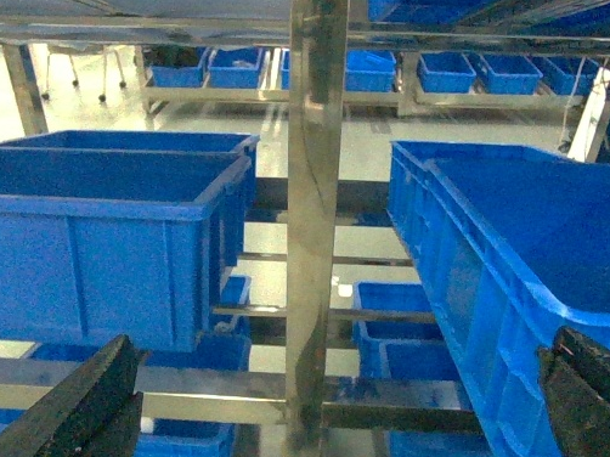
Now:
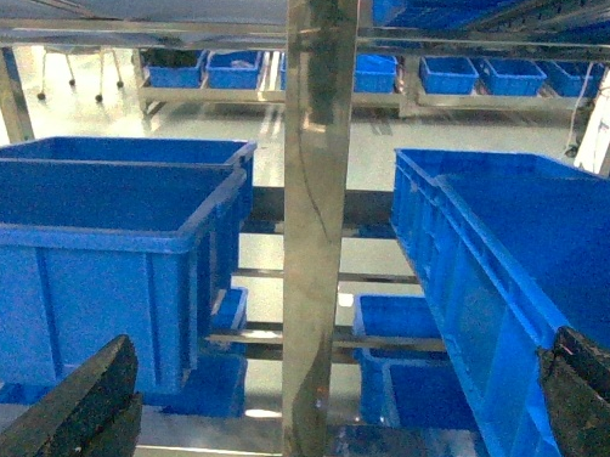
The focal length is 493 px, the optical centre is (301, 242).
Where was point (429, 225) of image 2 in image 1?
[421, 207]
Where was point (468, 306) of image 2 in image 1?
[453, 274]
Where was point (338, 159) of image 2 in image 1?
[333, 130]
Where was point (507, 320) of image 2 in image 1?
[484, 278]
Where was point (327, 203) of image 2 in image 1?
[324, 168]
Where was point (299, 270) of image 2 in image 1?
[301, 228]
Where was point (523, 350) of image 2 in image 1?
[496, 302]
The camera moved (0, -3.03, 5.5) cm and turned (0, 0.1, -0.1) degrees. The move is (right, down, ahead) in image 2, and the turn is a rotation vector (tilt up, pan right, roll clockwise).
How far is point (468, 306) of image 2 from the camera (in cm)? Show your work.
Same point in image 1: (453, 274)
Lens distortion: small
Corrected for the turn = (453, 274) rotated by (0, -0.1, 0.1) degrees = (452, 274)
Shift in y = 274 − 306 = -32 px
Pixels from centre = 274 − 242 = 32 px
Depth = (focal length × move down − pixels from centre × move ahead) / shift = (493 × (-3.03) − 32 × 5.5) / (-32) = (-1493.79 − 176) / (-32) = -1669.79 / (-32) = 52.2 cm
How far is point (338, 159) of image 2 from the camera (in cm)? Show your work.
Same point in image 1: (333, 130)
Lens distortion: small
Corrected for the turn = (333, 130) rotated by (0, -0.1, 0.1) degrees = (332, 130)
Shift in y = 130 − 159 = -29 px
Pixels from centre = 130 − 242 = -112 px
Depth = (focal length × move down − pixels from centre × move ahead) / shift = (493 × (-3.03) − (-112) × 5.5) / (-29) = (-1493.79 − (-616)) / (-29) = -877.79 / (-29) = 30.3 cm
